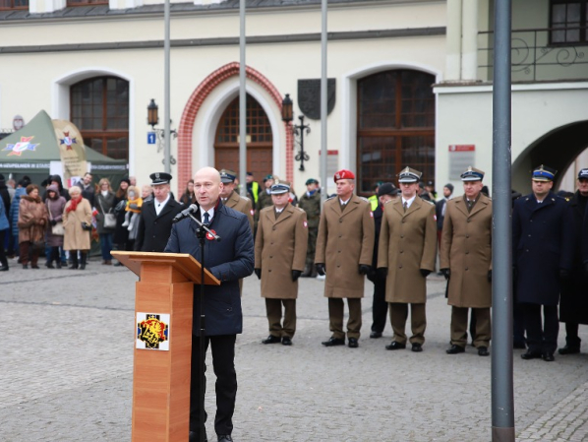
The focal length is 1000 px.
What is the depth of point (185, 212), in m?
6.11
